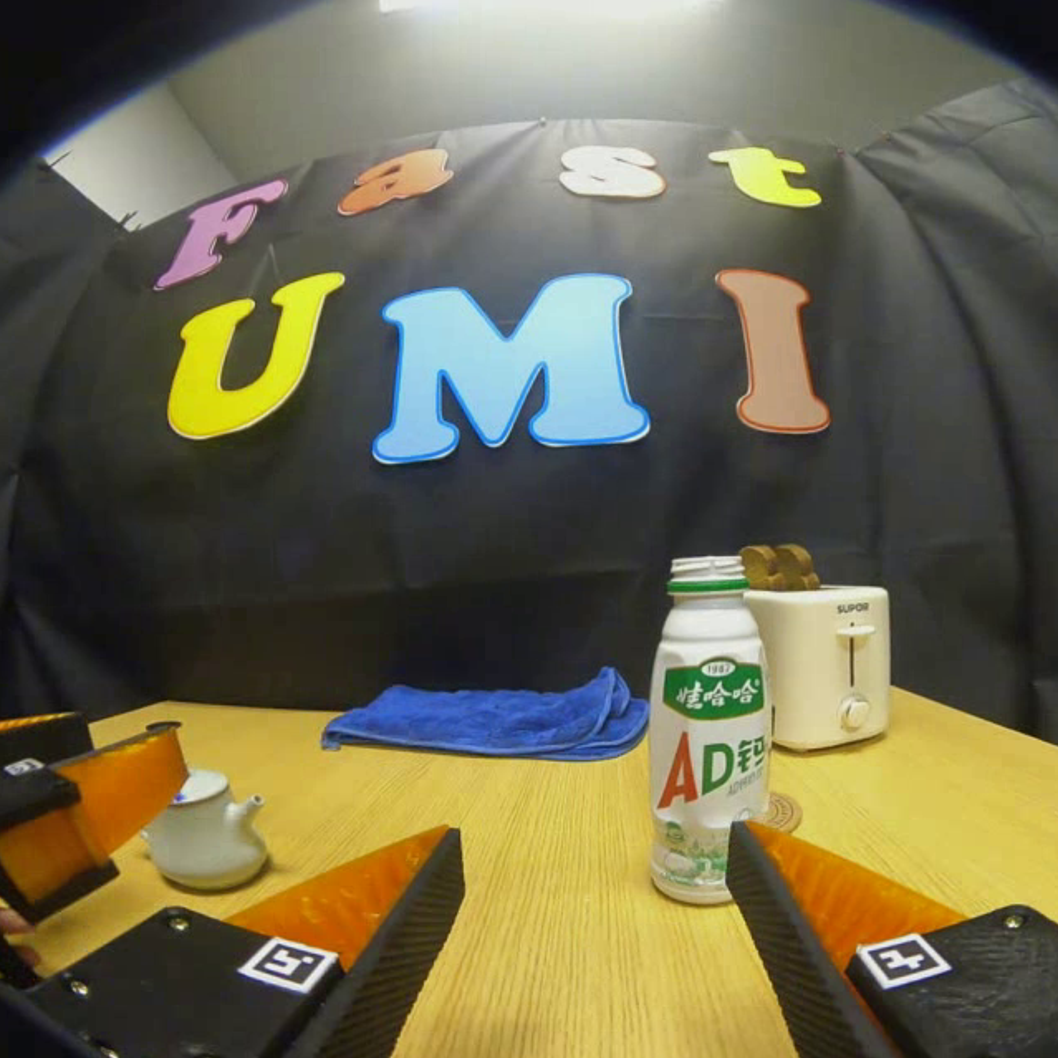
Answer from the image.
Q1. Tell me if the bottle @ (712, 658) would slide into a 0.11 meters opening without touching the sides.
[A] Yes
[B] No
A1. A

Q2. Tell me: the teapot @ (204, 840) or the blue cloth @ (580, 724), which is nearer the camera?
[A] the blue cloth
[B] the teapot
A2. B

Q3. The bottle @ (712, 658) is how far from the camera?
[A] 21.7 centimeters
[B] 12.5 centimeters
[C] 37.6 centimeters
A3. A

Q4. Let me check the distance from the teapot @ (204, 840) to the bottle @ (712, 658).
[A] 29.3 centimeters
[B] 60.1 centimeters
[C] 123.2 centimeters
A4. A

